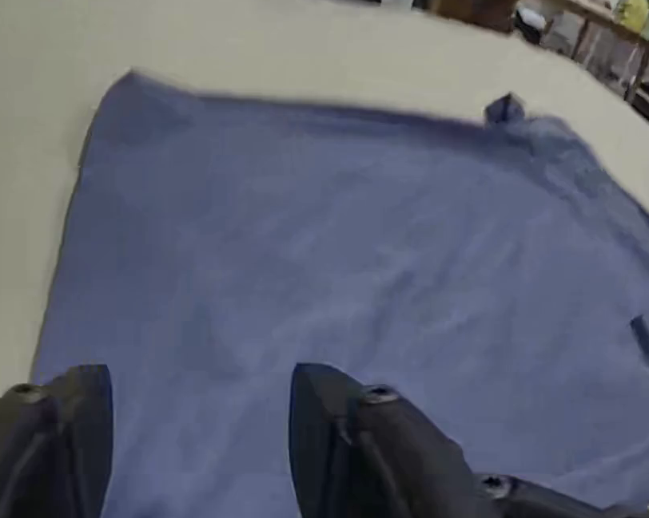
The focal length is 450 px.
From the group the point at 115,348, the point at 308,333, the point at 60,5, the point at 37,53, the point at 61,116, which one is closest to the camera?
the point at 115,348

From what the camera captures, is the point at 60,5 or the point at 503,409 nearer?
the point at 503,409

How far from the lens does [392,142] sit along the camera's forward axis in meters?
0.443

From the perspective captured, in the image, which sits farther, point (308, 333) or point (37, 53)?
point (37, 53)

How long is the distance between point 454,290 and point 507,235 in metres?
0.110

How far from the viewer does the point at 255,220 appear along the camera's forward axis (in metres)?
0.317

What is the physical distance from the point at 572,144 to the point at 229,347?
0.543 metres

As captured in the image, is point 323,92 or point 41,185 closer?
point 41,185

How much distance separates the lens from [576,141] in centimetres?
57.4

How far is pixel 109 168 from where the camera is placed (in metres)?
0.301

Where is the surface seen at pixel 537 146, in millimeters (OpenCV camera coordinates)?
(268, -123, 523)

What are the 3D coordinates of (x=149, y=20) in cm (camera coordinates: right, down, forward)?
(-23.8, -34.0, 55.0)

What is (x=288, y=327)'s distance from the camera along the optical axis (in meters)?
0.265

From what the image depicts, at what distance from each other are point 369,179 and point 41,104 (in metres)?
0.303

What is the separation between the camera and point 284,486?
0.200 meters

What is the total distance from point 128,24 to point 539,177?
1.856 feet

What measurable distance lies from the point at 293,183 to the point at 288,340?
148 millimetres

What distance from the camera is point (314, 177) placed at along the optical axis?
0.375 m

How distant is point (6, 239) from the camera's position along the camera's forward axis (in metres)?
0.232

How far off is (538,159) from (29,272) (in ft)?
1.771

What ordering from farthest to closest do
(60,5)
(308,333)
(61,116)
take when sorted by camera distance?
(60,5), (61,116), (308,333)

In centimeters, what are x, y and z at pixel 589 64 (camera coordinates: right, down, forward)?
(291.5, -180.5, 409.4)

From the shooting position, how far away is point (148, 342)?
0.740 feet
